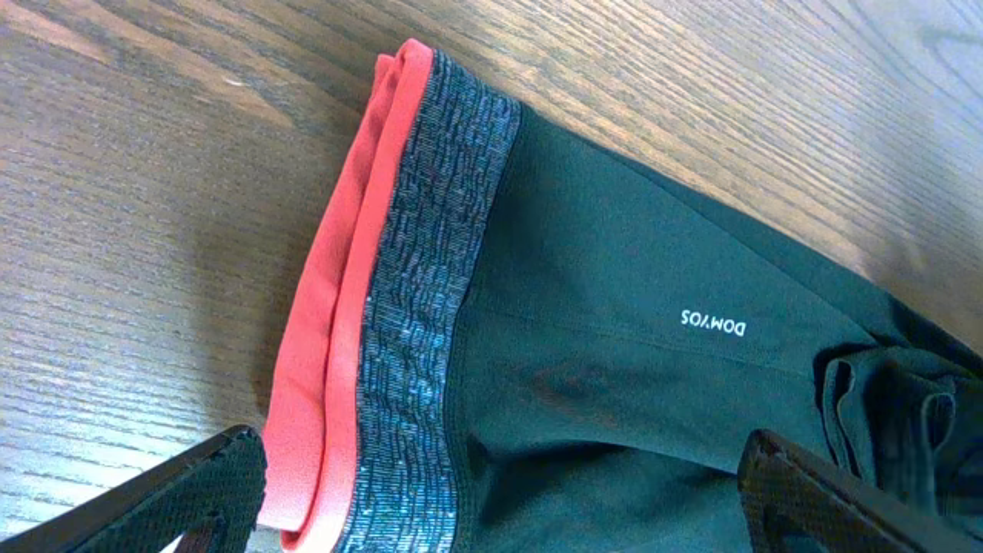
Suppose a calibration error shifted a marker from the small white word near (714, 321) to the waistband near (423, 309). In which direction is the shift, right or left?
left
Tallying items from right to left across the image, does the small white word near (714, 321) get tallied before the waistband near (423, 309)?
yes
